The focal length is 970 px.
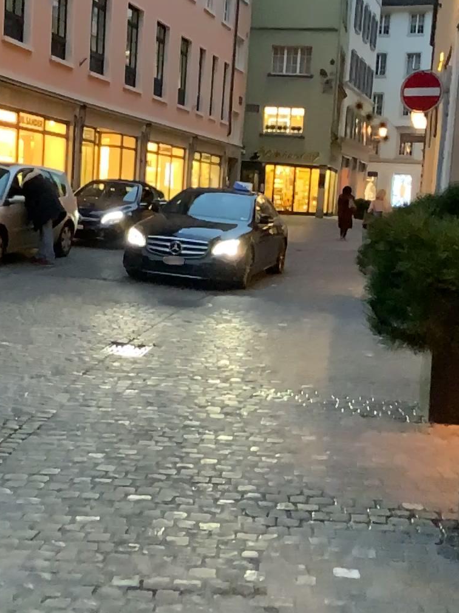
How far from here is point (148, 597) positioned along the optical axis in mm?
3190

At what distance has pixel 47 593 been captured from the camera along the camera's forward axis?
10.4 ft

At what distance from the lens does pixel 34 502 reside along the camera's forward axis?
409cm

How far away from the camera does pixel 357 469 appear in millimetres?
4808

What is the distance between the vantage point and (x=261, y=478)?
4605 mm

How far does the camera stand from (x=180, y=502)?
13.8 feet

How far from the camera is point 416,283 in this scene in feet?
11.7
